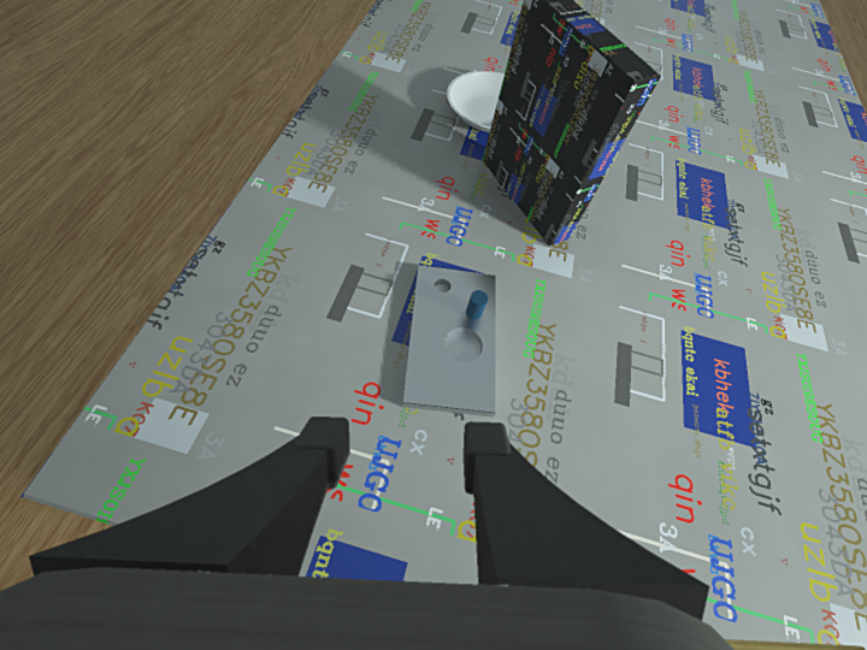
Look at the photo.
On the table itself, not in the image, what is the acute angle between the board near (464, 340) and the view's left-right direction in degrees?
86

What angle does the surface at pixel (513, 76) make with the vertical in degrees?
0

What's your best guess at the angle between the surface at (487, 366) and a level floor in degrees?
0

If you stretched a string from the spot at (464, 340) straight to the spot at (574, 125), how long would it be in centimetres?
18

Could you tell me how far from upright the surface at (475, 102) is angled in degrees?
88

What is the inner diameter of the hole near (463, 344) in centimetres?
3

